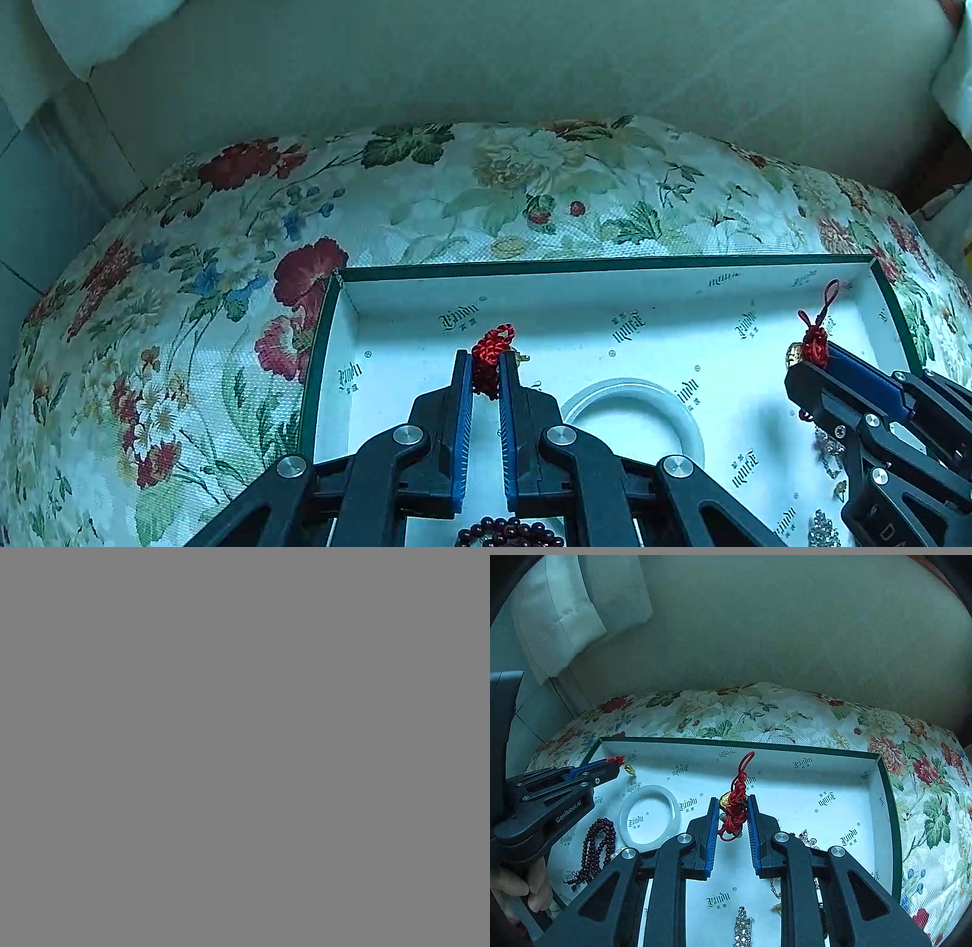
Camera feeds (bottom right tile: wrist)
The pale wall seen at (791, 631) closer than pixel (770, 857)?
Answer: No
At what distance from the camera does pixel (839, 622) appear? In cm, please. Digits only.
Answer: 21.9
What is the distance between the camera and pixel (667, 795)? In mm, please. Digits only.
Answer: 168
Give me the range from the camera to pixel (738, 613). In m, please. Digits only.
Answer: 0.254
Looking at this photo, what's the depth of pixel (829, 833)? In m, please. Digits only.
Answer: 0.132
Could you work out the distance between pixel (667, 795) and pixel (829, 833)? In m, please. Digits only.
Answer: 0.152
